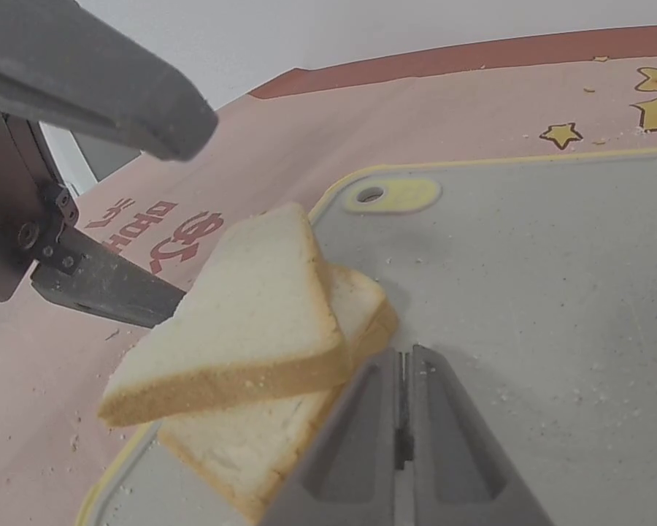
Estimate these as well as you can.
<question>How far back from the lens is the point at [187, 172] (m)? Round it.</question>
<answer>The depth is 0.32 m.</answer>
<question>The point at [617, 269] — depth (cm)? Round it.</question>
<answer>Its depth is about 9 cm.</answer>
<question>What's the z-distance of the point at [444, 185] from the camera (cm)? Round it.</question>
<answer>Roughly 16 cm from the viewpoint.</answer>
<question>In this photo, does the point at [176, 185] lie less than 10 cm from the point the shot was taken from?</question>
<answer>nope</answer>
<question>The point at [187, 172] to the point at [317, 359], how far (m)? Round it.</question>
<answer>Somewhere around 0.29 m.</answer>
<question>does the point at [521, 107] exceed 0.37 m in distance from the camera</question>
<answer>nope</answer>
